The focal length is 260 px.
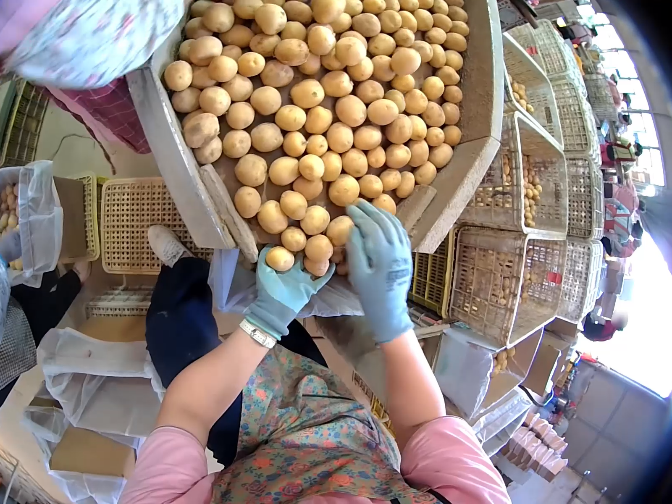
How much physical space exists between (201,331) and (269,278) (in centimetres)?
15.6

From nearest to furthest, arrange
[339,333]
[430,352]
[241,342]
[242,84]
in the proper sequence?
[242,84] < [241,342] < [430,352] < [339,333]

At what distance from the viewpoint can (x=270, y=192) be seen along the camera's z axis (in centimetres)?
41.6

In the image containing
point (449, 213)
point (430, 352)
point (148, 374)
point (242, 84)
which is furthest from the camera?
point (430, 352)

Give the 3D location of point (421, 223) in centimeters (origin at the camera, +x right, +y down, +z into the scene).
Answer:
(14.8, -4.9, 43.2)

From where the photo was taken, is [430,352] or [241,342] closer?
[241,342]

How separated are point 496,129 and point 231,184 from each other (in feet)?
1.609

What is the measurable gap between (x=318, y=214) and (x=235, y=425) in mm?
413

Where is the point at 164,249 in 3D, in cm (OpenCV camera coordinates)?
(-56.9, -1.1, 73.5)

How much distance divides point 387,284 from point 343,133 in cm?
23.3

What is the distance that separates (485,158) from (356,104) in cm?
25.0

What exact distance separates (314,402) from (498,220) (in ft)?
2.332

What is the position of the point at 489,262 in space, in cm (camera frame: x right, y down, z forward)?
(51.4, 3.1, 76.1)

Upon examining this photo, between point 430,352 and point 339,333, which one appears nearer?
point 430,352

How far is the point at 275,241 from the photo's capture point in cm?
44.8

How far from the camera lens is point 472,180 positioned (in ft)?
1.316

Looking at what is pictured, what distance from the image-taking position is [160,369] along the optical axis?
0.348m

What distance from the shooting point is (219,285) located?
498mm

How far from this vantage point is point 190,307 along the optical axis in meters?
0.424

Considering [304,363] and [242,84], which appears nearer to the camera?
[242,84]

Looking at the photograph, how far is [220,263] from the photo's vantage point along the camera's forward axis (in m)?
0.492

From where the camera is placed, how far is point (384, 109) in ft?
1.159

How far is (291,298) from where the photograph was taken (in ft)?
1.392
